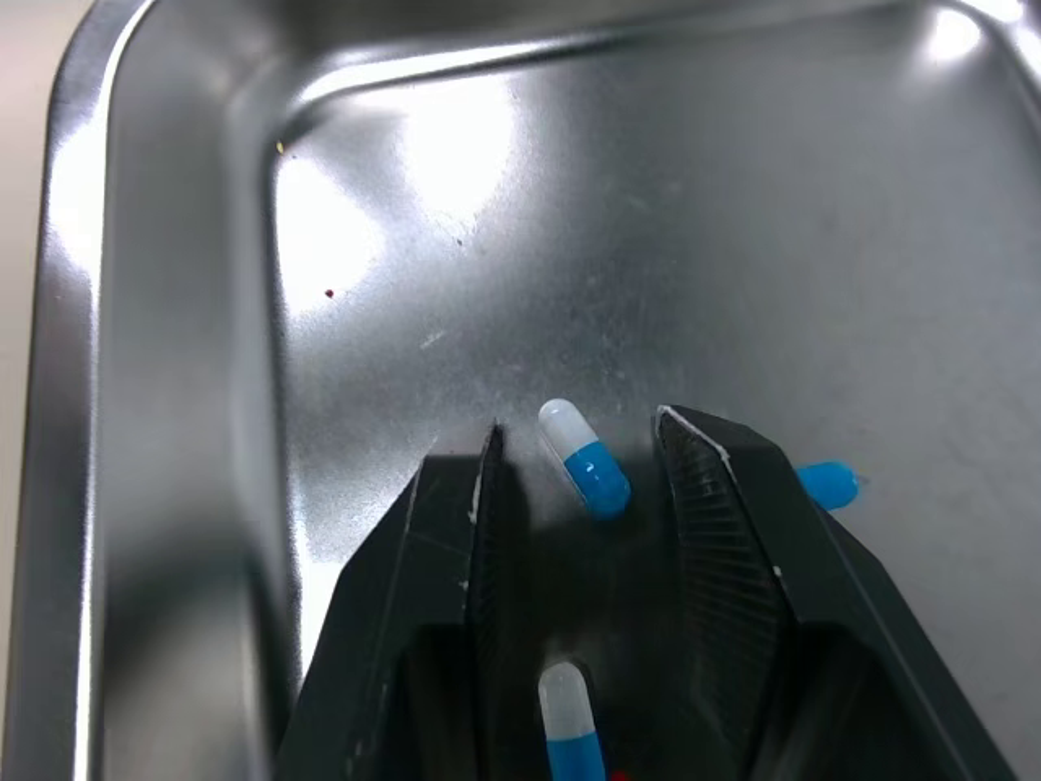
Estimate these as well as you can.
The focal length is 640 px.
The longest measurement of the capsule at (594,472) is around 2cm.
